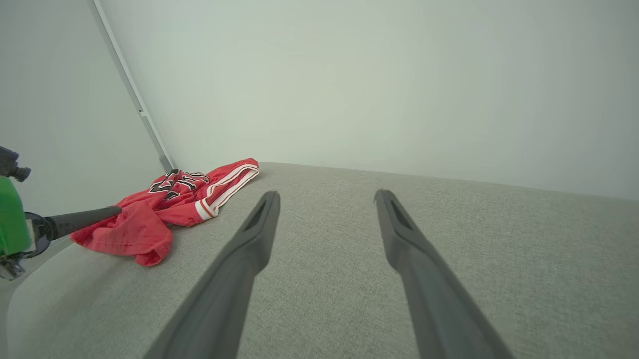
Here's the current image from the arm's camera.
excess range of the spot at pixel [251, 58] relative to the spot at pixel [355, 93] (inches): 4
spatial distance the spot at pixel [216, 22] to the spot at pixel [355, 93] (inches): 16
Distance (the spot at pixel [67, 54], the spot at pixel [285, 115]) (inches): 33
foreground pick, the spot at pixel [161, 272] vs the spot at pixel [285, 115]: spot at pixel [161, 272]
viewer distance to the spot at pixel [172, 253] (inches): 11
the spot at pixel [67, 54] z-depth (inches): 31
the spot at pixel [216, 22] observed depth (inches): 24
